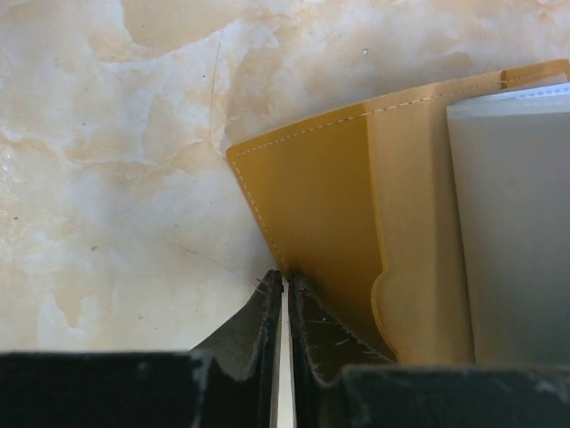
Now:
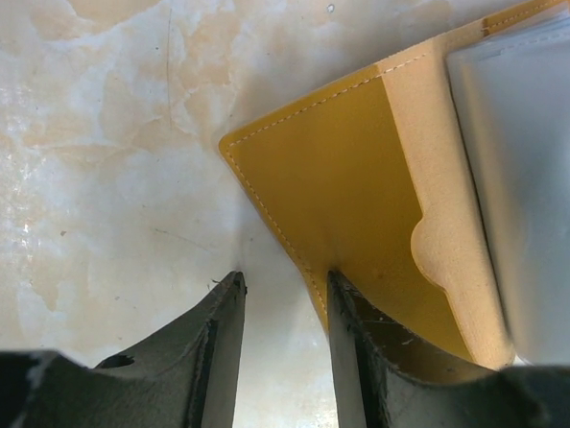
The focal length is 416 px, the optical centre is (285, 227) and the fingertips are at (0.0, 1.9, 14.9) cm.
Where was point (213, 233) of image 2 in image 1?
[240, 256]
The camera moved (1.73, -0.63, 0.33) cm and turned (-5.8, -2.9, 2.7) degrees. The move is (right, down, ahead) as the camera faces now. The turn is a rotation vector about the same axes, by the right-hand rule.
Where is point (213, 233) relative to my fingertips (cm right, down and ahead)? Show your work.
Match in image 1: (240, 256)
Lens distortion: small
With the camera's turn undone = (240, 256) rotated by (5.8, 2.9, -2.7) degrees = (262, 215)
Shift in x = 262 - 213 = 49 px
Pixels from centre = 262 - 285 = -23 px
Depth = (focal length * move right - pixels from centre * move ahead) / shift = (416 * 1.73 - (-23) * 0.33) / 49 = (719.68 - (-7.59)) / 49 = 727.27 / 49 = 14.8 cm
Right of the camera = (x - centre x) * depth / focal length = (213 - 285) * 14.8 / 416 = -2.6 cm
Down from the camera = (y - centre y) * depth / focal length = (233 - 227) * 14.8 / 416 = 0.2 cm
From the fingertips = (right, down, depth) - fingertips = (-2.6, 0.2, 14.8) - (0.0, 1.9, 14.9) = (-2.6, -1.7, -0.1) cm
Between the fingers? maybe
